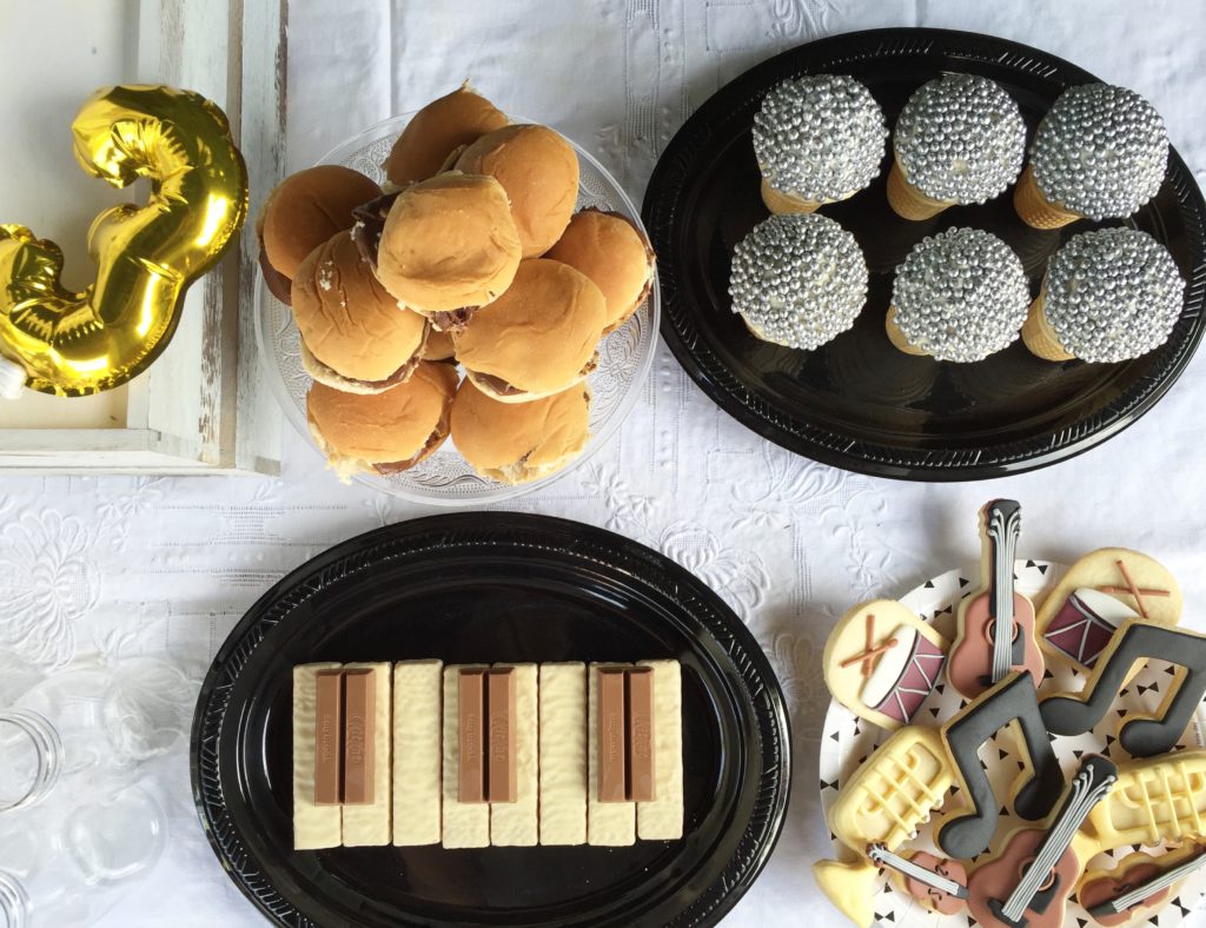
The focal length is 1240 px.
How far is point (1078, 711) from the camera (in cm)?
75.9
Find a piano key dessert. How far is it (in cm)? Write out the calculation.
Pixel: (485, 755)
Endpoints: (293, 755), (681, 751)
Size in pixels = sqrt((681 - 293)^2 + (755 - 751)^2) = 388 px
True size ≈ 23.9 cm
Distance = focal length * true size / size in pixels = 1240 * 23.9 / 388 = 76.4 cm
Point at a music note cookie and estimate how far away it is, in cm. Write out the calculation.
Pixel: (973, 775)
Endpoints: (968, 857), (1024, 671)
Size in pixels = sqrt((1024 - 968)^2 + (857 - 671)^2) = 194 px
True size ≈ 11.7 cm
Distance = focal length * true size / size in pixels = 1240 * 11.7 / 194 = 74.8 cm
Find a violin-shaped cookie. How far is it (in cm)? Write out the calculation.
Pixel: (995, 612)
Endpoints: (988, 687), (1005, 499)
Size in pixels = sqrt((1005 - 988)^2 + (687 - 499)^2) = 189 px
True size ≈ 11.6 cm
Distance = focal length * true size / size in pixels = 1240 * 11.6 / 189 = 76.1 cm
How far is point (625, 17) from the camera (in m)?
0.812
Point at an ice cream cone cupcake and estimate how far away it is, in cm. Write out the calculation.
Pixel: (1105, 299)
Endpoints: (1024, 342), (1174, 263)
Size in pixels = sqrt((1174 - 1024)^2 + (342 - 263)^2) = 170 px
True size ≈ 10.0 cm
Distance = focal length * true size / size in pixels = 1240 * 10.0 / 170 = 72.9 cm
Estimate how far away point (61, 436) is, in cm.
62.0
